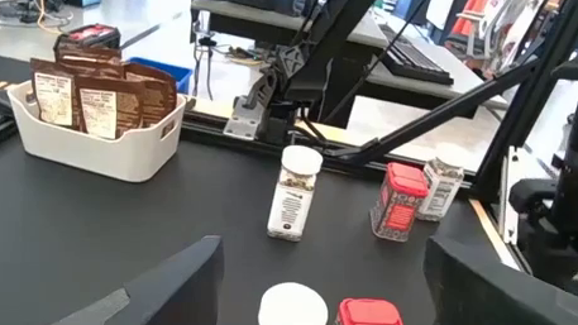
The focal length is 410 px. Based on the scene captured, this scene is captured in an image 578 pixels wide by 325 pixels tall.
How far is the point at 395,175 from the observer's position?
524mm

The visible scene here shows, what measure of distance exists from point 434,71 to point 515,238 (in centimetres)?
54.2

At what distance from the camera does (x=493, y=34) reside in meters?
4.205

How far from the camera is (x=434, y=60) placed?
3.955 ft

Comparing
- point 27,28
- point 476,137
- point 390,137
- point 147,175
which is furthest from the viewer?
point 27,28

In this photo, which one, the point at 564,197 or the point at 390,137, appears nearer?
the point at 564,197

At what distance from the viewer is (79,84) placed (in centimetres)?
49.1

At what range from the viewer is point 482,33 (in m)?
4.233

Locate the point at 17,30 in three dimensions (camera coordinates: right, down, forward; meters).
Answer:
(-2.337, -1.127, 3.545)

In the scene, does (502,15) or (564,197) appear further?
(502,15)

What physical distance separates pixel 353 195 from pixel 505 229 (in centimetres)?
23.1

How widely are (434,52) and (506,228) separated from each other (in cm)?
85.0

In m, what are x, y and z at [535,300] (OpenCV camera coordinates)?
(0.042, 0.024, 0.068)

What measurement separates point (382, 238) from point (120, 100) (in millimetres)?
373

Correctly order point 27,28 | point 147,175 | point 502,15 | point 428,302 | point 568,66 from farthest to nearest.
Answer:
point 502,15 → point 27,28 → point 147,175 → point 428,302 → point 568,66

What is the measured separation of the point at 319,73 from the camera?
0.587 m

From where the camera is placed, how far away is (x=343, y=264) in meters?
0.474

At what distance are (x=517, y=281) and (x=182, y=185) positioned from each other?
50.8 cm

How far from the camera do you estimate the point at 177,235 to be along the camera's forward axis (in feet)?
1.510

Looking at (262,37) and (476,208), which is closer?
(476,208)

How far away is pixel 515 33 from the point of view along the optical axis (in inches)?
158.76

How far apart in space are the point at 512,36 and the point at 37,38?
4.326 meters

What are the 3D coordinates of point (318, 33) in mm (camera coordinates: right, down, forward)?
(38, -167, 546)
